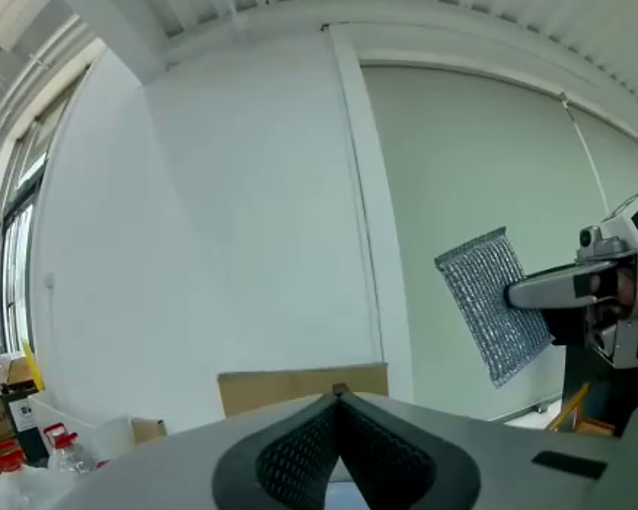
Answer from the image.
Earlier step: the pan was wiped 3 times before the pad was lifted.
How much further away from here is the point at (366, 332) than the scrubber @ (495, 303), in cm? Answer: approx. 55.5cm
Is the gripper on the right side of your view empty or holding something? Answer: Holding something
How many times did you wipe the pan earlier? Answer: 3 times
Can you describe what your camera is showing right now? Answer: A wide-angle view of a room with white and pale green walls, where a gripper on the right holds a silvery textured pad above a grey surface, with dark gripper fingers at the bottom and bottles and boxes at the lower left.
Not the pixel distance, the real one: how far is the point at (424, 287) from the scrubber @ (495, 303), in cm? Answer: approx. 82.2cm
